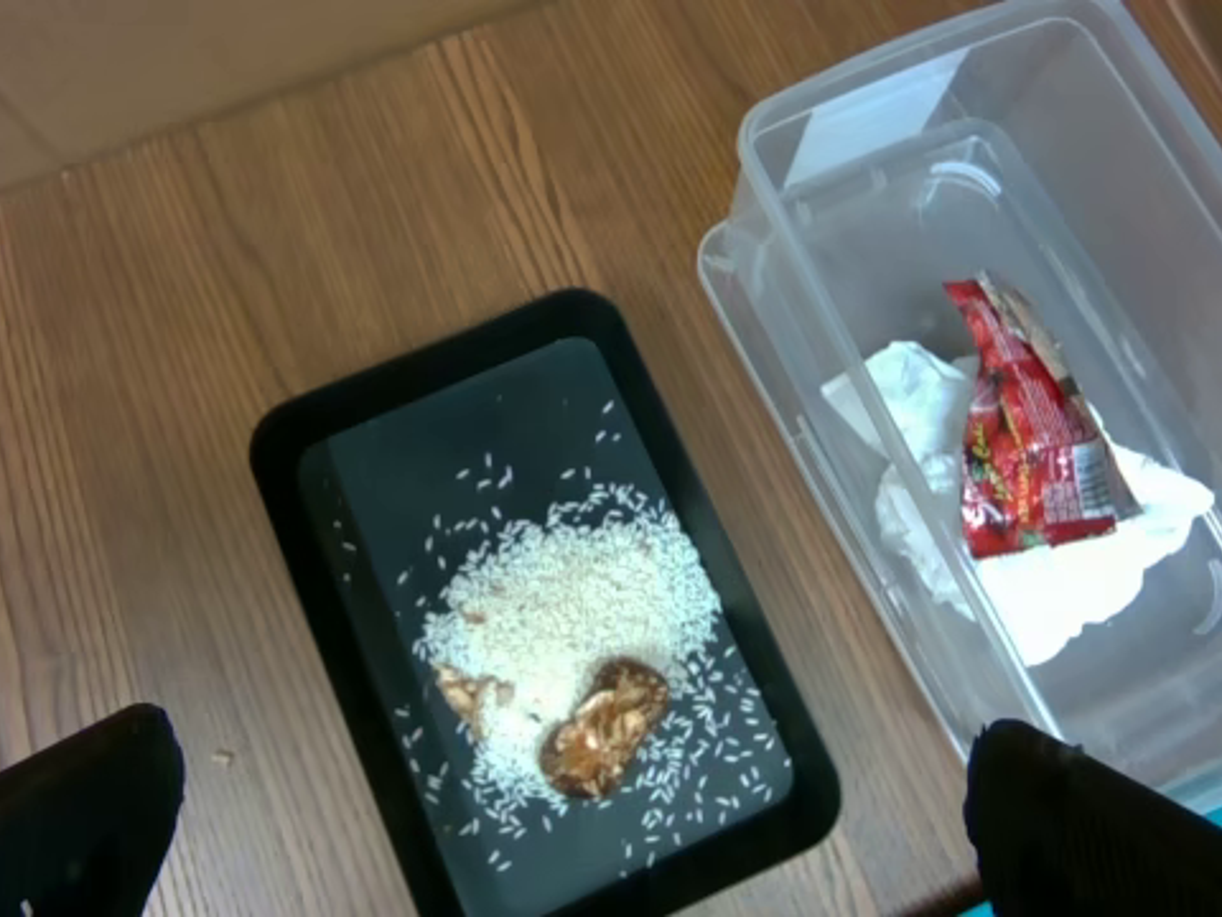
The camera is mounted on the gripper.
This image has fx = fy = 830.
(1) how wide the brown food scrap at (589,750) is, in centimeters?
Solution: roughly 3.3 centimeters
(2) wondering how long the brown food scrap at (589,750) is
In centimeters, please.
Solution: roughly 6.9 centimeters
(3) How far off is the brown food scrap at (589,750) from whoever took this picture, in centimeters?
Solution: roughly 38.0 centimeters
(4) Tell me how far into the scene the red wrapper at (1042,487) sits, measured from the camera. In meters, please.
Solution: roughly 0.359 meters
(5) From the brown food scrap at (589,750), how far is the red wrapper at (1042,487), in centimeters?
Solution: roughly 23.3 centimeters
